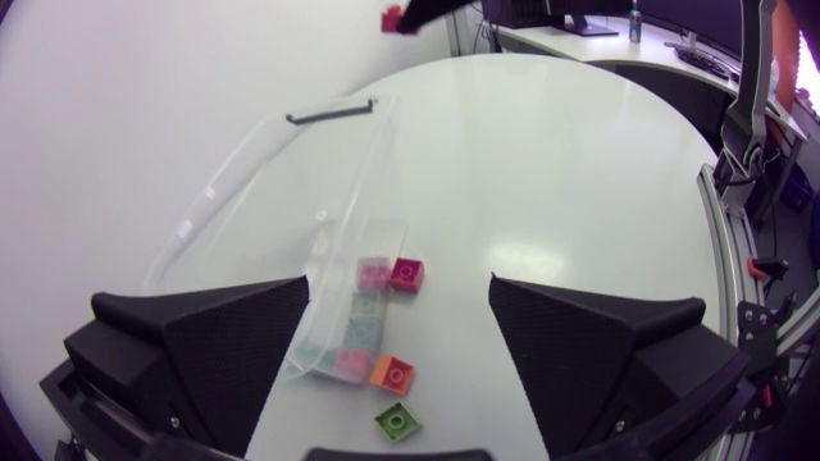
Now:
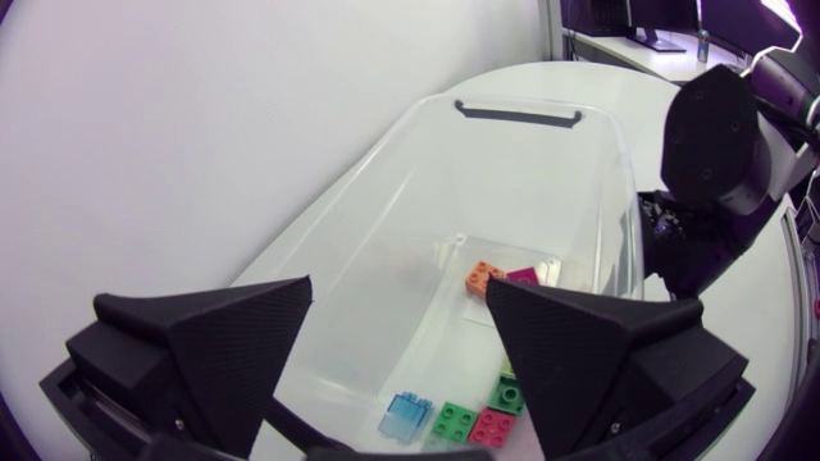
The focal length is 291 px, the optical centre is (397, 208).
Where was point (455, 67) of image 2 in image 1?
[364, 73]
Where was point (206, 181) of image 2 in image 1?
[151, 185]
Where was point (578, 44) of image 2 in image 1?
[501, 37]
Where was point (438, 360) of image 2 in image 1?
hidden
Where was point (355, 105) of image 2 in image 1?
[265, 117]
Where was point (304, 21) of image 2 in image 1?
[217, 55]
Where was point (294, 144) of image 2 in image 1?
[215, 152]
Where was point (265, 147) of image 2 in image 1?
[193, 157]
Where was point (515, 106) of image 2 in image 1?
[329, 106]
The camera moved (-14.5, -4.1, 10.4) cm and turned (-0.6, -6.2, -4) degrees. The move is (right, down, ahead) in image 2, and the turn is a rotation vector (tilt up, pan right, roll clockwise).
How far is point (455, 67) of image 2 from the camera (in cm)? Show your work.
In image 1: (364, 73)
Lens distortion: too large to triangulate
Depth ≈ 73.9 cm
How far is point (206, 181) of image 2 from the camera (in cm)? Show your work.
In image 1: (151, 185)
Lens distortion: too large to triangulate
Depth ≈ 34.8 cm
